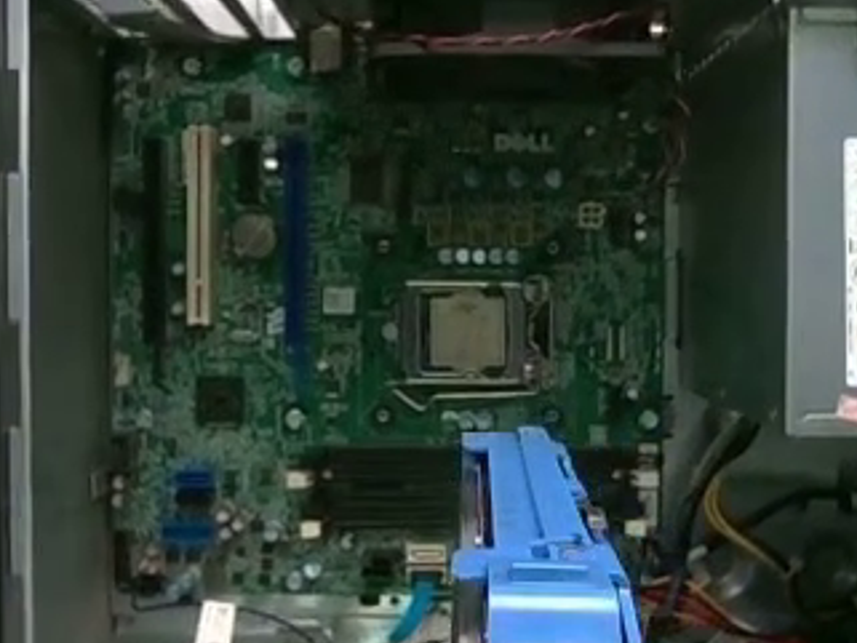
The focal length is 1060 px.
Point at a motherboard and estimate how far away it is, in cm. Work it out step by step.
Pixel: (383, 257)
Opposite edges: (112, 313), (667, 333)
Size in pixels = √((667 - 112)² + (333 - 313)²) = 555 px
Actual size ≈ 24.8 cm
Distance from the camera = focal length × actual size / size in pixels = 1060 × 24.8 / 555 = 47.4 cm
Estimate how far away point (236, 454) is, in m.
0.471
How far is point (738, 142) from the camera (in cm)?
38.6
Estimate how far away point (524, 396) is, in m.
0.474
